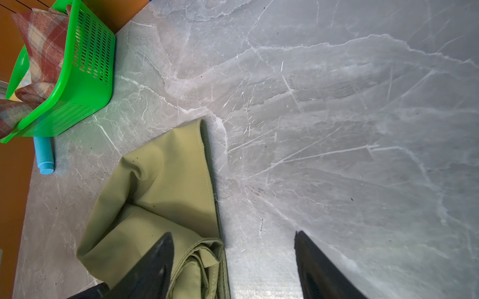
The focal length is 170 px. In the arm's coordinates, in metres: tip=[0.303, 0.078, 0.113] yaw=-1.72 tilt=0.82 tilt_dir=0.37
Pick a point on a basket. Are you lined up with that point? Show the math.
Basket: pixel (85, 65)
Where the gripper would land if lowered vertically: (276, 213)
Error right in the picture ≈ -0.345 m
Error up in the picture ≈ 0.249 m
Picture right, in the arm's axes = (cos(yaw), sin(yaw)) = (cos(-1.72), sin(-1.72)) = (-0.149, -0.989)
Picture up, in the arm's axes = (-sin(yaw), cos(yaw)) = (0.989, -0.149)
Move = error right × picture right + error up × picture up = -0.345 × (-0.149, -0.989) + 0.249 × (0.989, -0.149) = (0.298, 0.304) m
Goal = tip + move = (0.303, 0.078) + (0.298, 0.304) = (0.601, 0.382) m
Distance to move = √(0.298² + 0.304²) = 0.426 m
Lined up (within 0.02 m)? 0.426 ≥ 0.02, so no
